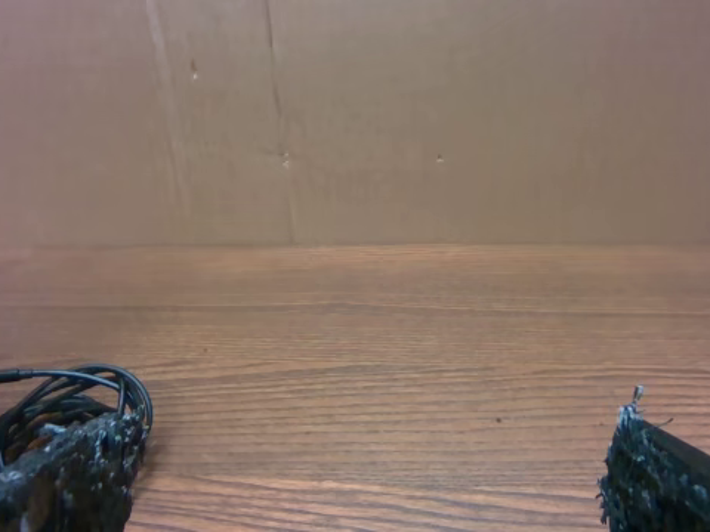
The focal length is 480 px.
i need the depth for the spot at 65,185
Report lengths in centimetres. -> 66.6cm
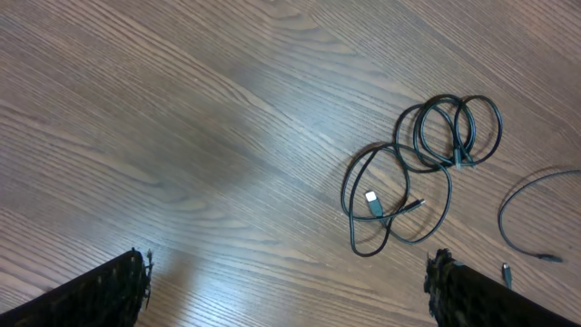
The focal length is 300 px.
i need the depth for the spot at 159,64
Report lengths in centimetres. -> 37.1cm
